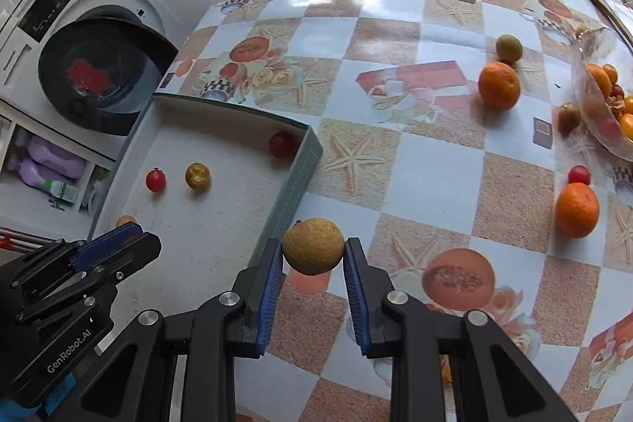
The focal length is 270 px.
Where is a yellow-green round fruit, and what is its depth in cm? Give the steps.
Pixel: (314, 245)
Edge pixels: (306, 220), (321, 273)
Span in the image = √((321 − 306)² + (273 − 220)²) = 55 px
Real span ≈ 2.5 cm
Distance from the camera = focal length × real span / span in the image = 270 × 2.5 / 55 = 12.3 cm
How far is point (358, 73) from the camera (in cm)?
22.3
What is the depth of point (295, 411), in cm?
15.0
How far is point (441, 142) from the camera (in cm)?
18.3
